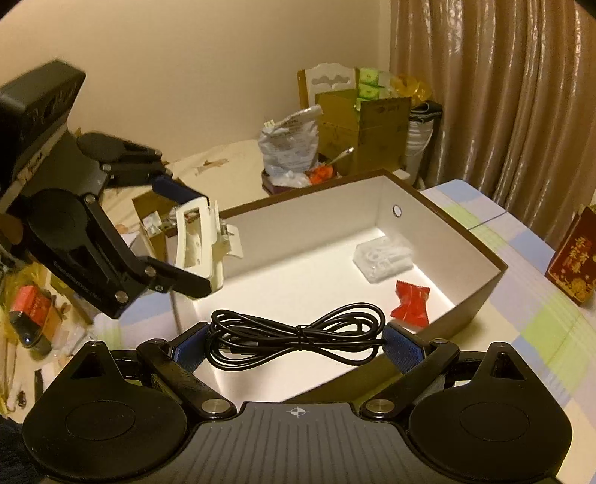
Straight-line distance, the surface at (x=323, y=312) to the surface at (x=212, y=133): 146 cm.
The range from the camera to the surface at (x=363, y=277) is 40 cm.
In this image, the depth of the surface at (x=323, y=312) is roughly 36 cm.
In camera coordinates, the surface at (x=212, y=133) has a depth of 150 cm.
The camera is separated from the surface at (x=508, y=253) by 42 cm.
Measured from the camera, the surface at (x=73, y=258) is 11 cm away.
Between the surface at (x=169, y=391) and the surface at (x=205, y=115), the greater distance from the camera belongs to the surface at (x=205, y=115).
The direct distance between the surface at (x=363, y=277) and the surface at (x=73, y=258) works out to 37 cm.
